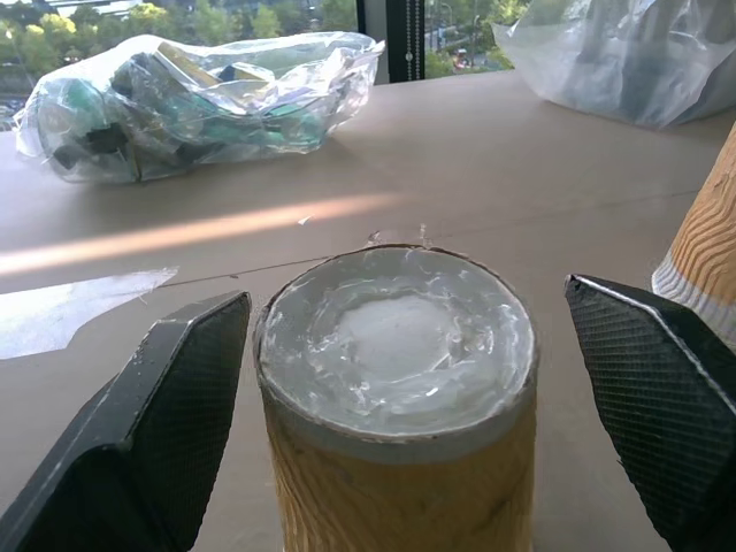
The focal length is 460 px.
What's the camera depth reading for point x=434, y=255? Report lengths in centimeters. 10.2
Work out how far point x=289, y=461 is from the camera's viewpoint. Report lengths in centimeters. 8.0
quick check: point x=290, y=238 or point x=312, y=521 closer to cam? point x=312, y=521
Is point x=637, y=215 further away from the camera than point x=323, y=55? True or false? false
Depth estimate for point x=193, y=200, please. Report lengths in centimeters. 36.5
